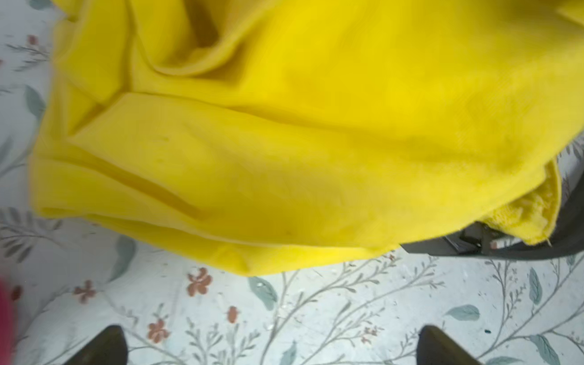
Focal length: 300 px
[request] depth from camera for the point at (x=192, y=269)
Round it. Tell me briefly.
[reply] Seen from the camera, the point at (x=192, y=269) lies at a depth of 19 centimeters.
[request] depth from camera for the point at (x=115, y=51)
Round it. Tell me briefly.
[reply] Seen from the camera, the point at (x=115, y=51) lies at a depth of 15 centimeters.
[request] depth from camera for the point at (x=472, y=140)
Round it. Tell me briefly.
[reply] Seen from the camera, the point at (x=472, y=140) lies at a depth of 14 centimeters.
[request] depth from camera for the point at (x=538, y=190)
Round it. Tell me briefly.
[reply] Seen from the camera, the point at (x=538, y=190) lies at a depth of 18 centimeters.
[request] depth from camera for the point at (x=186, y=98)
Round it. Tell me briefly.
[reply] Seen from the camera, the point at (x=186, y=98) lies at a depth of 14 centimeters.
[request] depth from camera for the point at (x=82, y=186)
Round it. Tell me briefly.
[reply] Seen from the camera, the point at (x=82, y=186) lies at a depth of 16 centimeters.
